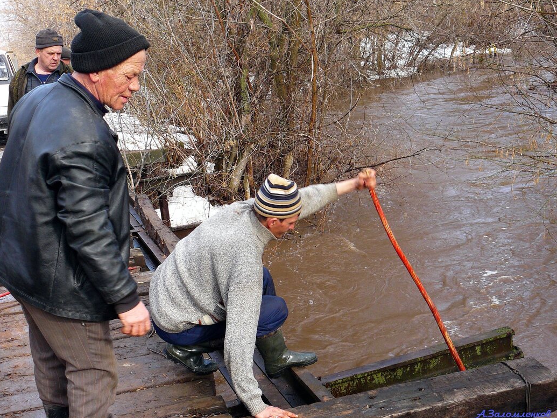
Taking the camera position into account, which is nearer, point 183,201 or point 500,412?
point 500,412

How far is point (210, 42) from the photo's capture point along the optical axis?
8.06 meters

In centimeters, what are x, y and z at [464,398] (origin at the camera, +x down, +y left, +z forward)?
(93, -91, 273)

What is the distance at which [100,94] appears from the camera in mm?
2190

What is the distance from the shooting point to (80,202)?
200cm

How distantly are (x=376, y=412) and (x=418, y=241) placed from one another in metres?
5.98

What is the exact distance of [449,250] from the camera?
790 centimetres

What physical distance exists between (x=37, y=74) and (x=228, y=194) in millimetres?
4090

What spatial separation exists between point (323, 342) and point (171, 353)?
10.9 feet

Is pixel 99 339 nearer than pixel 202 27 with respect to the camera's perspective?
Yes

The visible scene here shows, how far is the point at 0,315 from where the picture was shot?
4.04 m

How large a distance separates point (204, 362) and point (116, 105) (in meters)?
1.69

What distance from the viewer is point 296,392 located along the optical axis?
10.8ft

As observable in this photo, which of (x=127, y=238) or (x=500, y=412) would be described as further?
(x=500, y=412)

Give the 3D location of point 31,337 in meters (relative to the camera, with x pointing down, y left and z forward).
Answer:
(0.55, 1.07, 2.40)

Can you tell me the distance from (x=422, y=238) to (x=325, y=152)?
1.97 m

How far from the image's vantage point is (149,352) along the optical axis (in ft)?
11.4

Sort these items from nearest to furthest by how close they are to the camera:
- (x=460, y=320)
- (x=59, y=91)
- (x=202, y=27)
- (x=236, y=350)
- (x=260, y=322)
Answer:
(x=59, y=91), (x=236, y=350), (x=260, y=322), (x=460, y=320), (x=202, y=27)

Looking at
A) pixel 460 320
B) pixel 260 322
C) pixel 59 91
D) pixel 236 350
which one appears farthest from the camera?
pixel 460 320

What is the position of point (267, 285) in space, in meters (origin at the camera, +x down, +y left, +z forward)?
(0.45, 0.06, 3.30)

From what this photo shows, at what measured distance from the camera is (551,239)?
7.96 metres

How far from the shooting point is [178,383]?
314cm

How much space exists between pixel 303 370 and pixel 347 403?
61 centimetres
